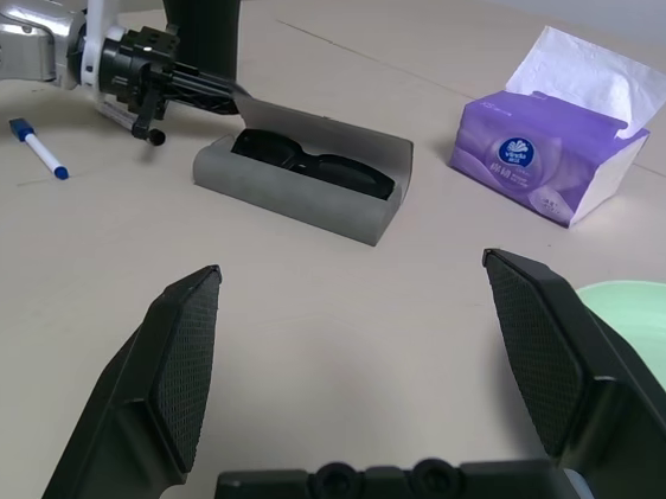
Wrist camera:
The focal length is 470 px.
- From this vantage point, how far off is the spot at x=93, y=173? Round it.
- about 36cm
- which is nearer, the spot at x=446, y=196 or the spot at x=145, y=218
- the spot at x=145, y=218
- With the spot at x=196, y=379 as zero, what's the depth of the spot at x=448, y=87? Round it.
- about 50cm
- What's the camera's distance to the spot at x=174, y=332? Round it.
- about 9cm
- depth from camera for the spot at x=79, y=263
Round it.
- about 28cm
